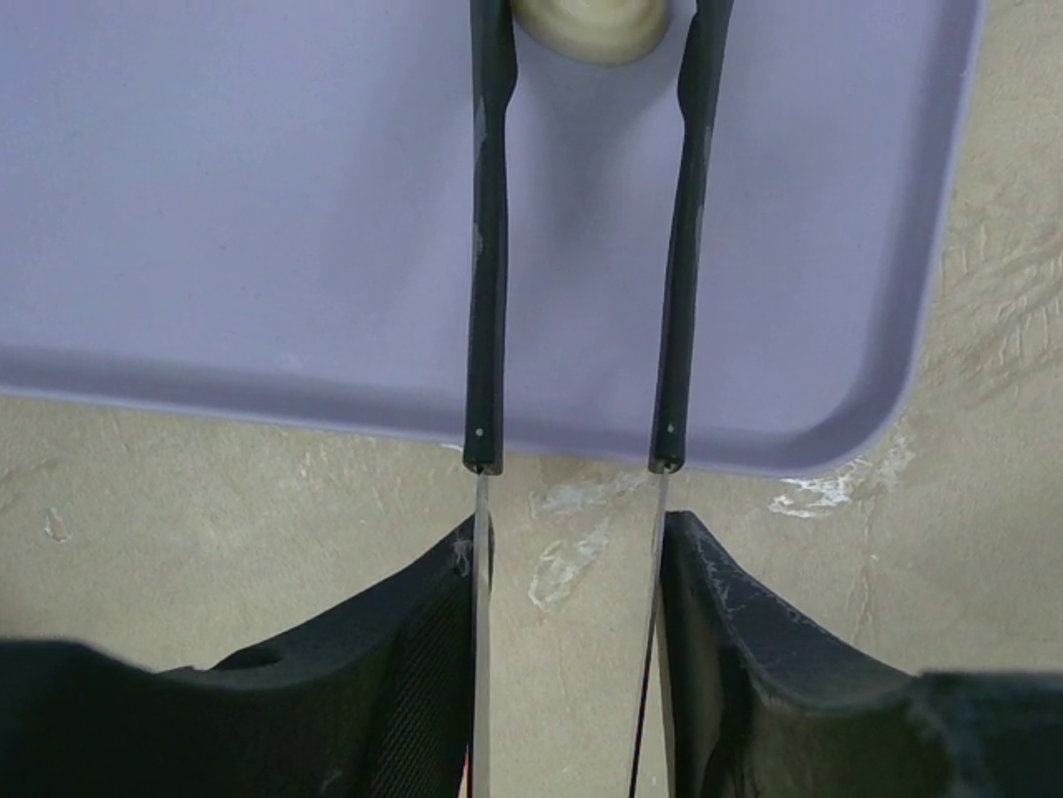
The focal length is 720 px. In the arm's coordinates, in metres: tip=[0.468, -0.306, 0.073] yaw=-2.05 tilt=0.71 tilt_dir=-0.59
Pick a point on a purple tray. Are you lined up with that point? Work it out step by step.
Purple tray: at (193, 165)
Where the gripper would land if lowered straight down: (579, 471)
Gap right in the image: about -0.095 m
Gap up in the image: about 0.079 m
Image right, in the arm's axes = (cos(yaw), sin(yaw)) = (cos(-2.05), sin(-2.05)) = (-0.461, -0.887)
Image up, in the arm's axes = (-sin(yaw), cos(yaw)) = (0.887, -0.461)
Move = gap right * image right + gap up * image up = -0.095 * (-0.461, -0.887) + 0.079 * (0.887, -0.461) = (0.114, 0.048) m
Goal = tip + move = (0.468, -0.306) + (0.114, 0.048) = (0.582, -0.258) m
Length of the move = sqrt(0.114^2 + 0.048^2) = 0.124 m
Lined up (within 0.02 m)? 0.124 >= 0.02, so no
